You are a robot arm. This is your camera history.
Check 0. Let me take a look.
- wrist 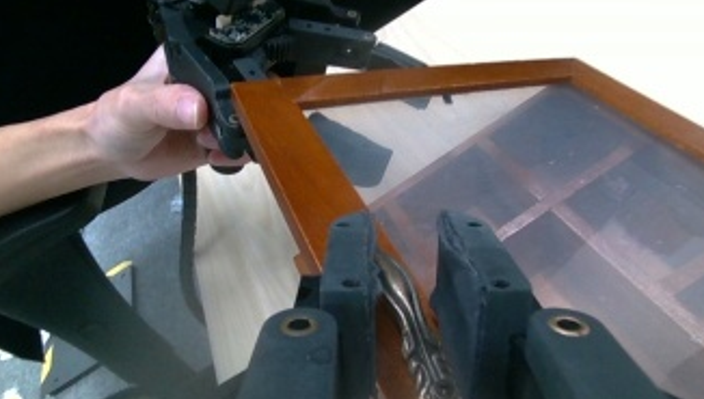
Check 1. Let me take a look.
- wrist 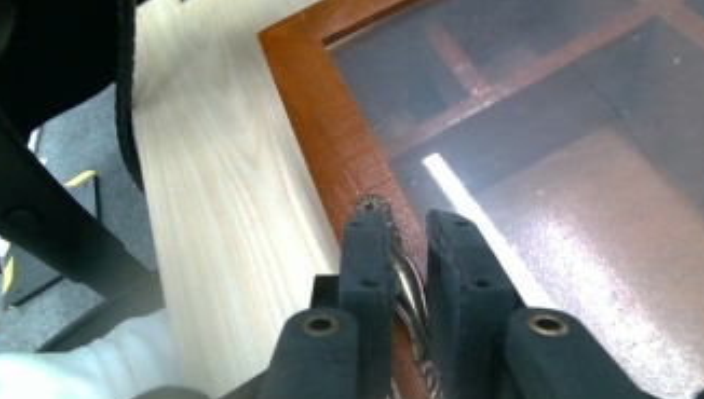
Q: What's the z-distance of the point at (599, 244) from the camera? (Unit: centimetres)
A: Around 16.3 cm.
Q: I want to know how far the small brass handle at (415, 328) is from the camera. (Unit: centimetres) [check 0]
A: I'd say 9.7 cm.
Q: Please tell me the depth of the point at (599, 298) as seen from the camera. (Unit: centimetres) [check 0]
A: 13.5 cm or so.
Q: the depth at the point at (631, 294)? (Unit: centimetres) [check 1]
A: About 14.7 cm from the camera.
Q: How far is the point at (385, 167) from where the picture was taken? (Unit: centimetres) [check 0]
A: The depth is 18.5 cm.
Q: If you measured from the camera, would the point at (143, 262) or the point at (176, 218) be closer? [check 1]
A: Going with the point at (176, 218).
